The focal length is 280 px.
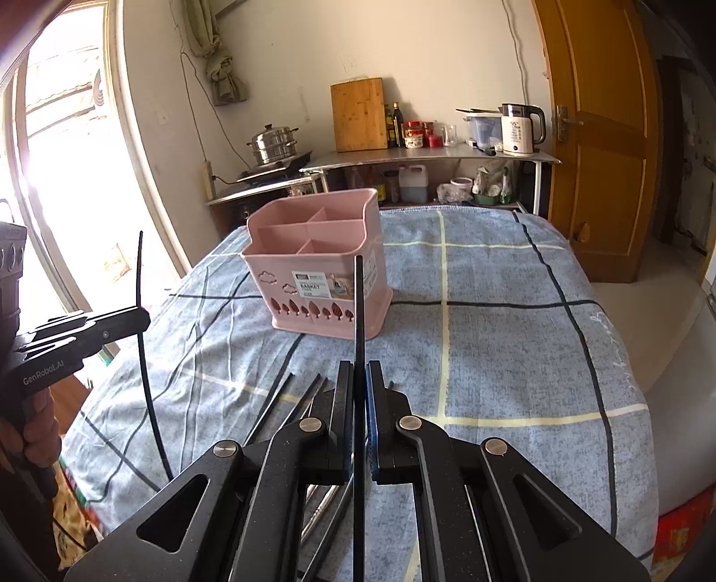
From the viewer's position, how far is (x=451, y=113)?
119.2cm

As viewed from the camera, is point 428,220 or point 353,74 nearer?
point 428,220

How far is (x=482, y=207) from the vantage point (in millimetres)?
1282

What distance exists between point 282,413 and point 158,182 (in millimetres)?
1402

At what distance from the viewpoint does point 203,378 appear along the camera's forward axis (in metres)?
0.291

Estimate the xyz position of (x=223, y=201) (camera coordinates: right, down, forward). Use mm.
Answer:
(-729, -546, 1327)

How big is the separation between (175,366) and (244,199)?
1.367 m

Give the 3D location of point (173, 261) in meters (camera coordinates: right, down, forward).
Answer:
(-1.013, -0.217, 1.279)

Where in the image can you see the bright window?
[67,179]

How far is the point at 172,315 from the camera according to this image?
1.370 ft

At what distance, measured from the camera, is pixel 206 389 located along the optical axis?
10.96 inches

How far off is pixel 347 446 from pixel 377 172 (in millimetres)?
1558

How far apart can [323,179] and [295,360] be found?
110.0 centimetres

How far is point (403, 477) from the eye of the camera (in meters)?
0.062

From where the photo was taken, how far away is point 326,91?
4.140 feet

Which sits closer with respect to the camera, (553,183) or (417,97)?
(553,183)

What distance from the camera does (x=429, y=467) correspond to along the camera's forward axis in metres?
0.056

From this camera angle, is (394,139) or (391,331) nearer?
(391,331)
